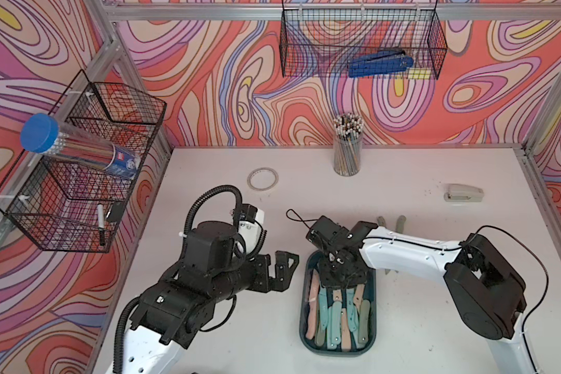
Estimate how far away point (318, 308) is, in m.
0.872
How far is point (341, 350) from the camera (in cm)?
82.6
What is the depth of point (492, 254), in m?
0.556
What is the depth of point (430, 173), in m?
1.164
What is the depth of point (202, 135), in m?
1.234
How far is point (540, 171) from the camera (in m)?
1.225
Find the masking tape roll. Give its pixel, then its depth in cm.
(277, 178), 114.7 cm
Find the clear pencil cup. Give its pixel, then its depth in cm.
(348, 129), 102.3 cm
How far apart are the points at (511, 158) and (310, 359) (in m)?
0.870
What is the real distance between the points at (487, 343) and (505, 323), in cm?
8.6
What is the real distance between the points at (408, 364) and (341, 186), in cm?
51.6
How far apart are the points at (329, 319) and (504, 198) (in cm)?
61.5
